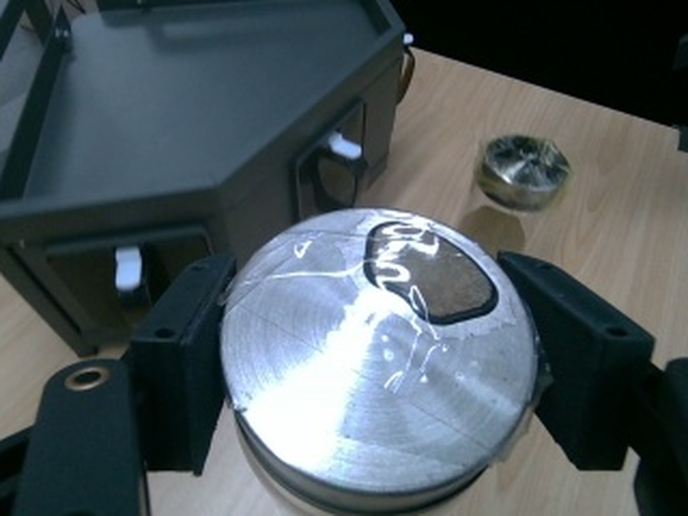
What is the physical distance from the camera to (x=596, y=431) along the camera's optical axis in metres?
0.076

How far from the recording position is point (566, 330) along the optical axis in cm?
7.9

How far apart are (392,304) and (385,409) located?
1.9cm

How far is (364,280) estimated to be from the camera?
0.087m

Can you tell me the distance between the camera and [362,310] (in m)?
0.083

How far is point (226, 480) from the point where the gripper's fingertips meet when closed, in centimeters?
23.5

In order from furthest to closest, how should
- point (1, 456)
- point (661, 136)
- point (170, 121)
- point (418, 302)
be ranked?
point (661, 136) → point (170, 121) → point (418, 302) → point (1, 456)

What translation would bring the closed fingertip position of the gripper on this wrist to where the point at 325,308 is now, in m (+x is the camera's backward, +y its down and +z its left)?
(0.031, 0.001, 0.006)

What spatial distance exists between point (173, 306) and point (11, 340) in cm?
36.3

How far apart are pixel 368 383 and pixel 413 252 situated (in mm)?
29

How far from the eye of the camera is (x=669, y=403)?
63 millimetres

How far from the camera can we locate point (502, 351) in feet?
0.263

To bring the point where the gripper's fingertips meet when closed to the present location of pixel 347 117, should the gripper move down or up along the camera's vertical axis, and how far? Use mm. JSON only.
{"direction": "up", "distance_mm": 113}

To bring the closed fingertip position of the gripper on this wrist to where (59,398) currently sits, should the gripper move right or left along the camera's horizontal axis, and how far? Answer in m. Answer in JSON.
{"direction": "left", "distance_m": 0.041}

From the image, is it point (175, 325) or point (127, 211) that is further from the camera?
point (127, 211)

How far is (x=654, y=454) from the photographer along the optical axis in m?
0.067

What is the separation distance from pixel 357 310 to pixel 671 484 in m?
0.049

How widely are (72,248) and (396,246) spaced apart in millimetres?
235

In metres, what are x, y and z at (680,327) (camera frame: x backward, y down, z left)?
(-0.393, 0.057, -0.273)

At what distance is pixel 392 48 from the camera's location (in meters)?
0.375

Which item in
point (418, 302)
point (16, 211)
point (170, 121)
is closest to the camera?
point (418, 302)

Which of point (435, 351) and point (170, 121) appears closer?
point (435, 351)

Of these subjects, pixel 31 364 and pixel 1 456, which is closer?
pixel 1 456

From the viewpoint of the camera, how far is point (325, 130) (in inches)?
13.06

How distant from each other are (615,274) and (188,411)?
1.449ft

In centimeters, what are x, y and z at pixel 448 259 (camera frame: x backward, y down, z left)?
(-9.2, 0.0, -2.0)

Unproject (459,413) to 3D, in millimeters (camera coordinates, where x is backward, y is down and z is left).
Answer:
(-74, 24, -18)
